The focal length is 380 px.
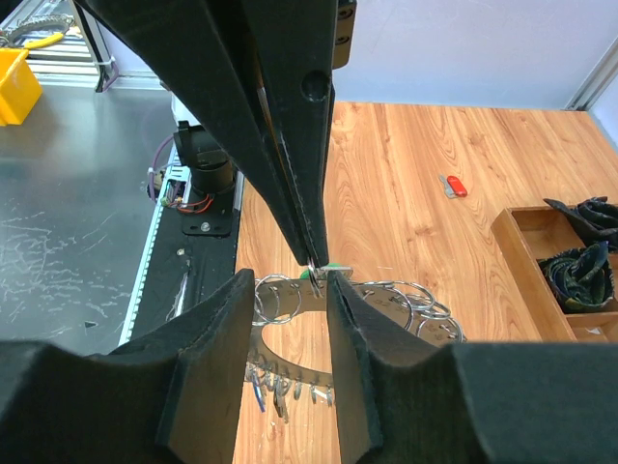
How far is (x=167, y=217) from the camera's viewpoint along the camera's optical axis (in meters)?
0.564

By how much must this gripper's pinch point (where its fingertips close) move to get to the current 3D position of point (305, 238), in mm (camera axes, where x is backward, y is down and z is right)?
(5, -16, 6)

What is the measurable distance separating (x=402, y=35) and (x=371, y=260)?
0.461 m

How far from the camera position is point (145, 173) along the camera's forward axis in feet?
2.021

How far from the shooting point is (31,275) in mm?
495

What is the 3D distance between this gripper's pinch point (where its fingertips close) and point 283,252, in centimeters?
39.5

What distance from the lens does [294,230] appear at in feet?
0.455

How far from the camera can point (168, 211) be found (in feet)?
1.872

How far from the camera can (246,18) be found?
0.086 m

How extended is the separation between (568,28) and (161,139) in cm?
78.9

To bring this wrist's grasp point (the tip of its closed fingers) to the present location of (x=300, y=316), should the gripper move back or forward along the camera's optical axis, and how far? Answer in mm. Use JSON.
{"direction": "forward", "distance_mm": 339}

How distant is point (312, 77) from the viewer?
3.93 inches

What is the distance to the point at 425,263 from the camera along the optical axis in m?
0.548

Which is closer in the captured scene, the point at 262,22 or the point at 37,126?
the point at 262,22

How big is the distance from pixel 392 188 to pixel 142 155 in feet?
1.406

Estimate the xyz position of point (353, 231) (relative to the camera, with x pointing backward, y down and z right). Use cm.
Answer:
(-57.3, 0.3, 7.3)

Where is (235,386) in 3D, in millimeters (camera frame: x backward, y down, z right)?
(-107, 45, -20)

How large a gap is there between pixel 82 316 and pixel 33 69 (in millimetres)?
593

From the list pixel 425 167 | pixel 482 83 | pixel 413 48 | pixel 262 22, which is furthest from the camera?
pixel 482 83

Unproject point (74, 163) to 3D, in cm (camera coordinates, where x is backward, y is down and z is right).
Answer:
(-61.8, -10.9, -38.4)

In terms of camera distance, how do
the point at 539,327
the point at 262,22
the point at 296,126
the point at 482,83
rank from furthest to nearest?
the point at 482,83, the point at 539,327, the point at 296,126, the point at 262,22

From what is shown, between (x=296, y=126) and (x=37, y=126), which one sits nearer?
(x=296, y=126)

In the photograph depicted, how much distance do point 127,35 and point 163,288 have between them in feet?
1.506

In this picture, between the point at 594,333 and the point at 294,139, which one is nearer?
the point at 294,139

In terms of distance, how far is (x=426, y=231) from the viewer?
581 millimetres

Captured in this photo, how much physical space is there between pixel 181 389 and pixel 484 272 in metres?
0.560

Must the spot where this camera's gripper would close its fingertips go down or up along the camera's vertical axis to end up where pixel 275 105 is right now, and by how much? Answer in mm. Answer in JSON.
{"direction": "up", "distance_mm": 54}
